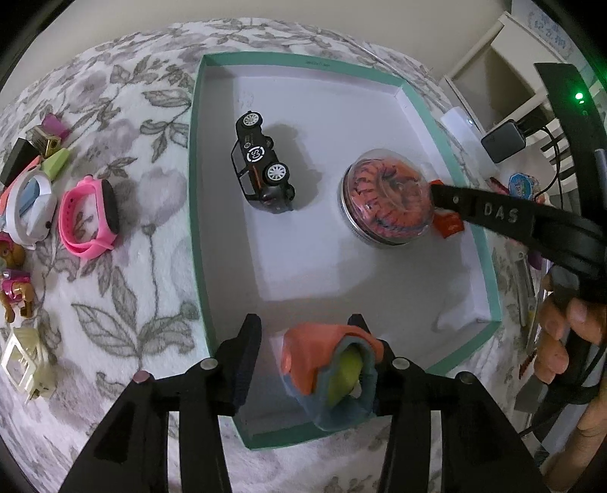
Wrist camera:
<question>In this picture, how far from the camera is the point at 154,371?</question>
<answer>approx. 108 mm</answer>
<question>Estimate depth: the point at 335,91.</question>
<answer>approx. 194 mm</answer>
<question>Is it more than 50 mm from the camera to the point at 246,157? True or false?</question>
<answer>true</answer>
<question>Which of the point at 145,119 or the point at 298,383 is the shorter distance from the camera?</question>
<answer>the point at 298,383</answer>
<question>Where along the depth axis is the point at 423,206, counting from the camera?</question>
<answer>approx. 151 mm</answer>
